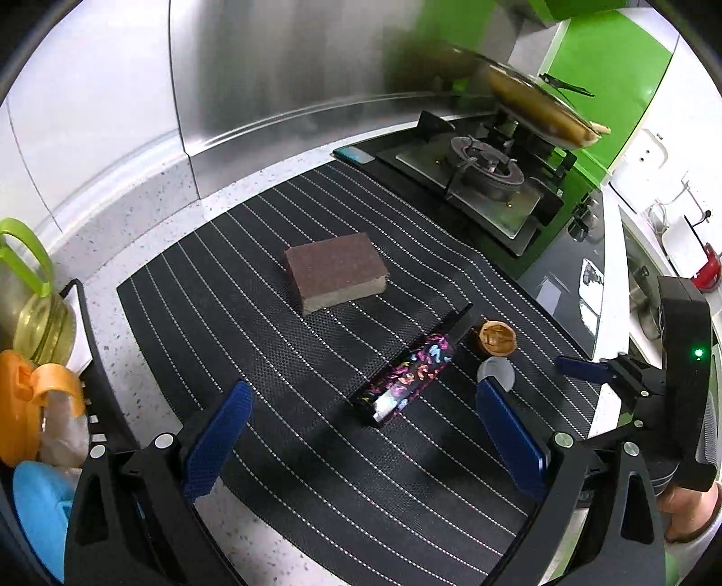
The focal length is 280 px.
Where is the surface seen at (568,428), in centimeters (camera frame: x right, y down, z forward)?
(19.8, 11.9, 19.4)

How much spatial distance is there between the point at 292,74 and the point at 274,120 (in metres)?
0.06

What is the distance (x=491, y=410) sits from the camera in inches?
3.66

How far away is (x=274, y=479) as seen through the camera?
14.6cm

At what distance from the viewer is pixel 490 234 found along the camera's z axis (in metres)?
0.29

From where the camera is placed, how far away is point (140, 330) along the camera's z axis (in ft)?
0.57

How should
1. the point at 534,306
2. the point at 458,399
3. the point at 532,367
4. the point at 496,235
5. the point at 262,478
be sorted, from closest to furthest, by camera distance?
the point at 262,478
the point at 458,399
the point at 532,367
the point at 534,306
the point at 496,235

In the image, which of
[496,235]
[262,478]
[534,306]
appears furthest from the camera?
[496,235]

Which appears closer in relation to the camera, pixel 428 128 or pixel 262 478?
pixel 262 478

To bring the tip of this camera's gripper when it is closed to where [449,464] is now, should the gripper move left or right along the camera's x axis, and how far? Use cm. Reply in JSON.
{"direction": "right", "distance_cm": 6.2}

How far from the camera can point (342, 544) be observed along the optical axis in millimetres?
131

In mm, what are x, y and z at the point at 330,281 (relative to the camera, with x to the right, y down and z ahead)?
(-24, -17, 200)

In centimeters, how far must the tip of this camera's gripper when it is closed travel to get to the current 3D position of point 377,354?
7.3

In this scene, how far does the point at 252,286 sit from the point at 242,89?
0.691ft

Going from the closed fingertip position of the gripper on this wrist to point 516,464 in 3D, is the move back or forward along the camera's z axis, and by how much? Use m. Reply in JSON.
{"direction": "back", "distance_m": 0.062}

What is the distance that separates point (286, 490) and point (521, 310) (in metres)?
0.26

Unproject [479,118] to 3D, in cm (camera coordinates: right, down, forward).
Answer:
(30.7, -49.3, 56.5)

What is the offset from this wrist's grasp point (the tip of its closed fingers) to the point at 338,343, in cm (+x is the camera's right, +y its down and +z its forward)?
(-1.8, -0.7, 7.3)

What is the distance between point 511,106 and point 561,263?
0.40 metres

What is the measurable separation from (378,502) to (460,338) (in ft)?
0.44

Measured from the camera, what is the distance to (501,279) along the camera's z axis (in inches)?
10.55

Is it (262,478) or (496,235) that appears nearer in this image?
(262,478)

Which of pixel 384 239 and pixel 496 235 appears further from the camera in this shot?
pixel 496 235

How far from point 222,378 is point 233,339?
0.03 metres

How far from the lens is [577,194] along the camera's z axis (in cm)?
46.2

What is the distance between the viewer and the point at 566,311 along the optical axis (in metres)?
0.26

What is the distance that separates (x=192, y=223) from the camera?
0.782ft
